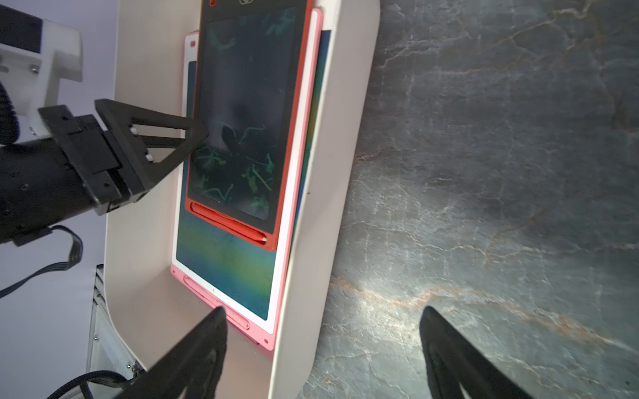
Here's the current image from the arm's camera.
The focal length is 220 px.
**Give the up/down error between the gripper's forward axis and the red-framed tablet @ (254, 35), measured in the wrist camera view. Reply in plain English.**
Target offset 4.5 inches up.

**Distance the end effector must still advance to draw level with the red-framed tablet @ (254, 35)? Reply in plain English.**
Estimated 6.1 inches.

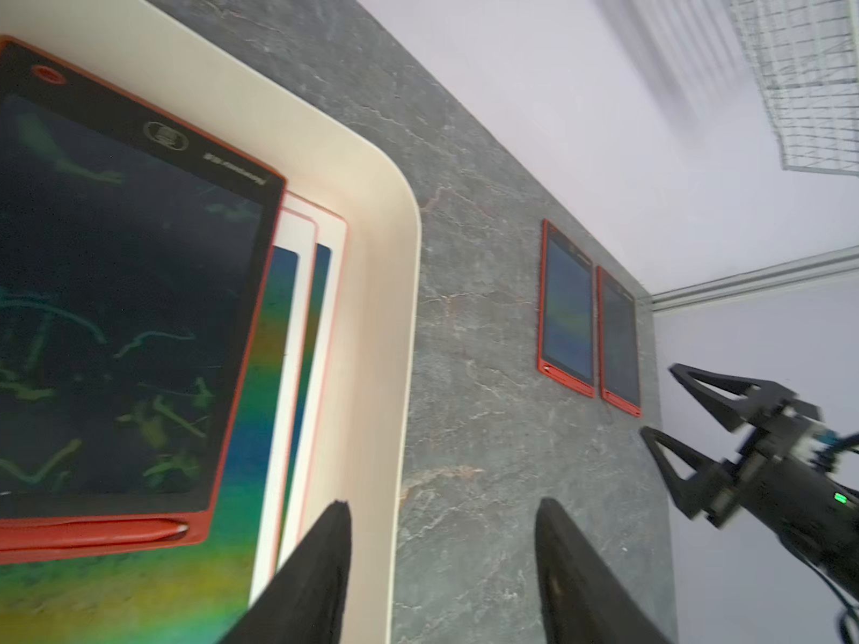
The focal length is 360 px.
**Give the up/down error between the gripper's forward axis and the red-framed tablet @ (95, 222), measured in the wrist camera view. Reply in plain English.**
Target offset 1.7 inches up.

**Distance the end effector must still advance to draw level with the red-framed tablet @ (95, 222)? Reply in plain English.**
Estimated 5.0 inches.

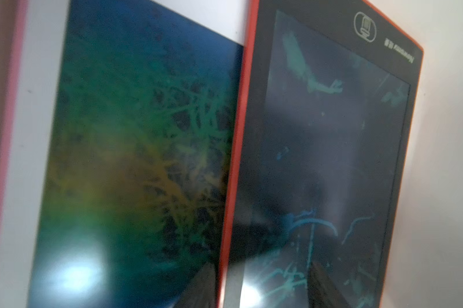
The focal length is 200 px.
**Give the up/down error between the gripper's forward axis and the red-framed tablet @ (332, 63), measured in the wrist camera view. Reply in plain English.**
Target offset 3.4 inches up.

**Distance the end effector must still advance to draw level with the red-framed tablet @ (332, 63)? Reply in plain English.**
Estimated 2.2 inches.

